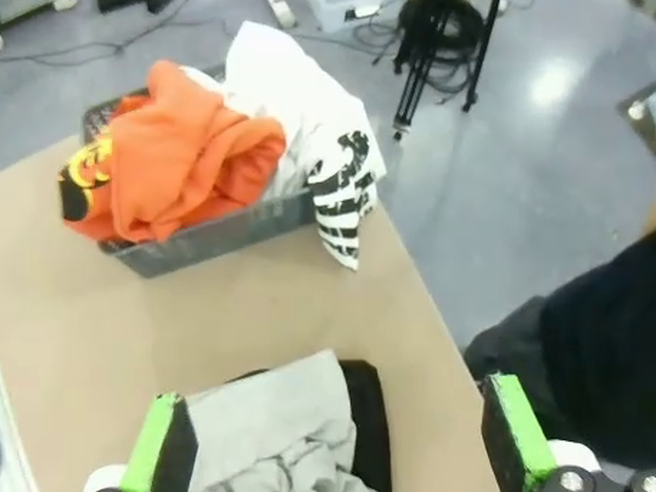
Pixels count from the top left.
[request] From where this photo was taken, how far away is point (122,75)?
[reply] roughly 1.829 m
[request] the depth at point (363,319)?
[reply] roughly 0.667 m
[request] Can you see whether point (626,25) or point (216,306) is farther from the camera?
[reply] point (626,25)
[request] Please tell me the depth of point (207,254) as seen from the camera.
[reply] roughly 0.668 m
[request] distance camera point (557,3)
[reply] roughly 2.104 m
